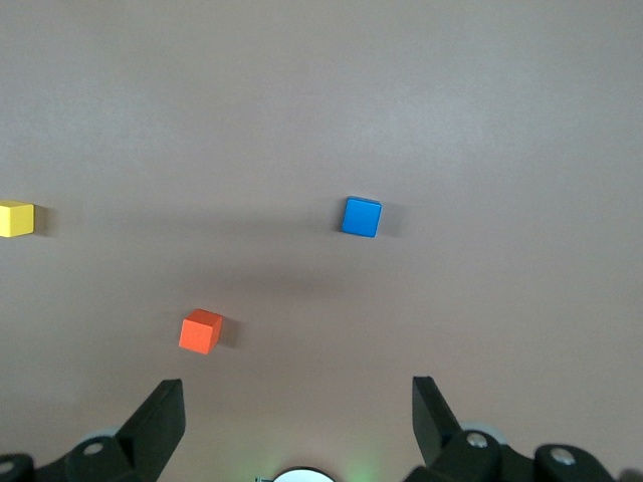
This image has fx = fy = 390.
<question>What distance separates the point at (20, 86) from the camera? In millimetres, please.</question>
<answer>614 mm</answer>
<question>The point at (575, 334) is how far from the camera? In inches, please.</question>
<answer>24.0 in</answer>
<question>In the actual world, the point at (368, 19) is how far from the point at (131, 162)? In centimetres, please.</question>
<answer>42.4 cm</answer>
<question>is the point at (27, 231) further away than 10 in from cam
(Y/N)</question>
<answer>Y</answer>
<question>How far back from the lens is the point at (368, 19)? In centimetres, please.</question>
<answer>55.0 cm</answer>
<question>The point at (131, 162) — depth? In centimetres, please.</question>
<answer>62.2 cm</answer>
